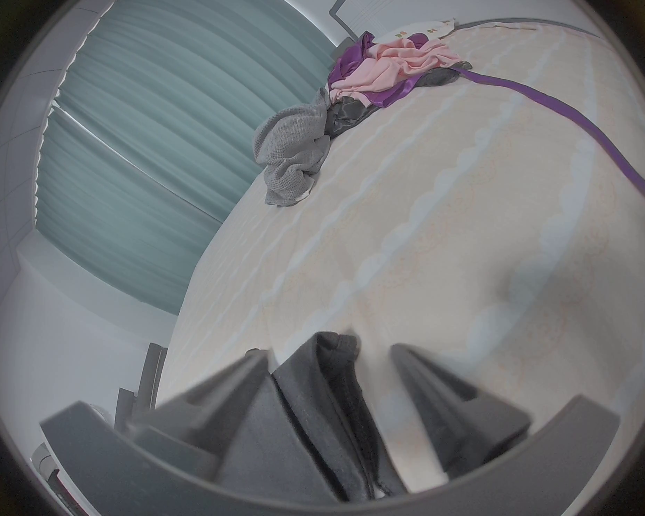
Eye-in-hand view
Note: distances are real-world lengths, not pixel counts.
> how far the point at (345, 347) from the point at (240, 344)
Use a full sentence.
The point at (345, 347) and the point at (240, 344) sit about 157mm from each other.
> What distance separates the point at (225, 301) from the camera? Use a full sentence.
The point at (225, 301) has a depth from the camera of 306mm.
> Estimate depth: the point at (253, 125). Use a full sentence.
Seen from the camera, the point at (253, 125) lies at a depth of 1144mm.
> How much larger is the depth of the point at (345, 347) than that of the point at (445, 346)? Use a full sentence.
From the camera, the point at (345, 347) is more distant than the point at (445, 346) by 27mm.
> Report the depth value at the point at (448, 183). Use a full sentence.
From the lens, the point at (448, 183) is about 103mm away.
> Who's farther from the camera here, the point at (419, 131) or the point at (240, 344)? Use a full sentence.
Of the two, the point at (419, 131) and the point at (240, 344), the farther is the point at (240, 344).
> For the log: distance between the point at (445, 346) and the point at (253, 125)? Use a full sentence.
The point at (445, 346) and the point at (253, 125) are 1616mm apart.
